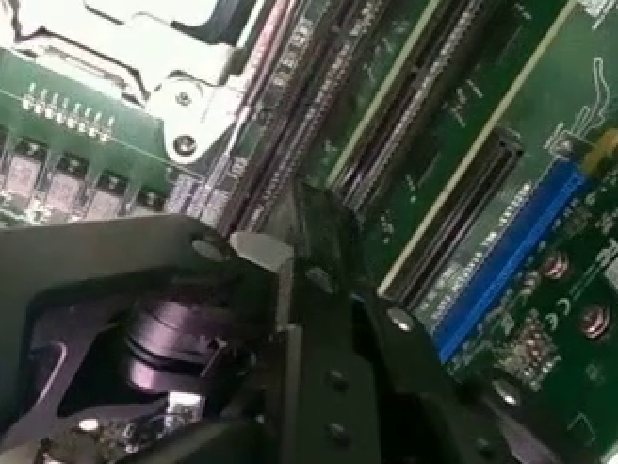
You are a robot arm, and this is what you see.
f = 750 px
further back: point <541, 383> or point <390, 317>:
Point <541, 383>.
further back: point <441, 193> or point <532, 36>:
Point <441, 193>.
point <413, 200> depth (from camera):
0.185 m.
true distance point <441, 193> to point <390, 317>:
0.055 m.
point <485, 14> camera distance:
0.169 m.
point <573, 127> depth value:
0.186 m.
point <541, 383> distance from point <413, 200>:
0.052 m.
